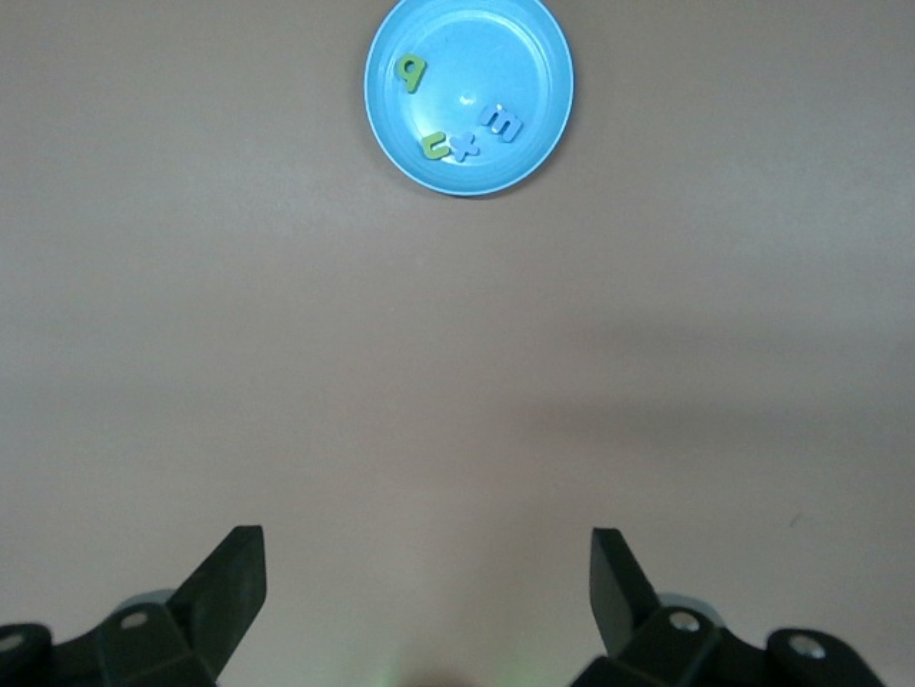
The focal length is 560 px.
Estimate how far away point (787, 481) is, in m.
0.602
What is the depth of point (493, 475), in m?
0.618
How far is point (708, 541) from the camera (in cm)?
61.9
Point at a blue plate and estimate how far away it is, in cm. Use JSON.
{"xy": [472, 49], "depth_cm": 53.8}
